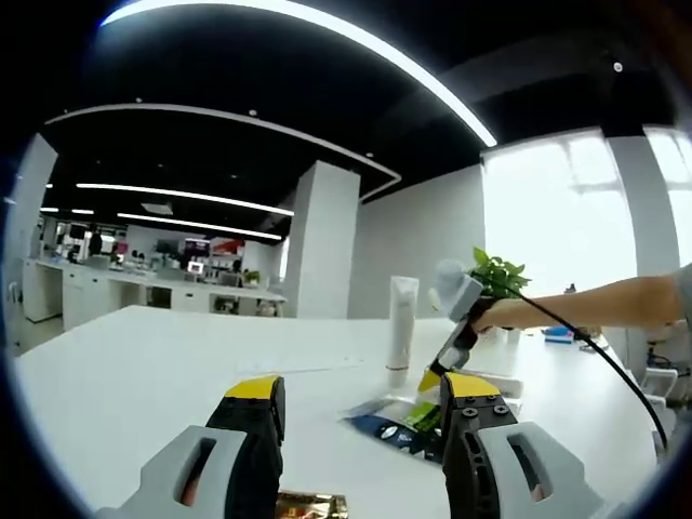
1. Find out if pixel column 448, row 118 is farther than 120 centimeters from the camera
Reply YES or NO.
YES
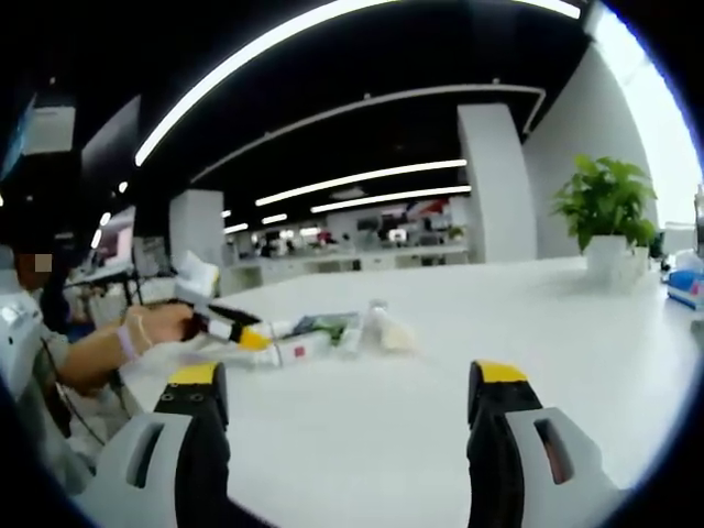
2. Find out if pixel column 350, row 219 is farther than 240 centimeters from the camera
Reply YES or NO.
YES
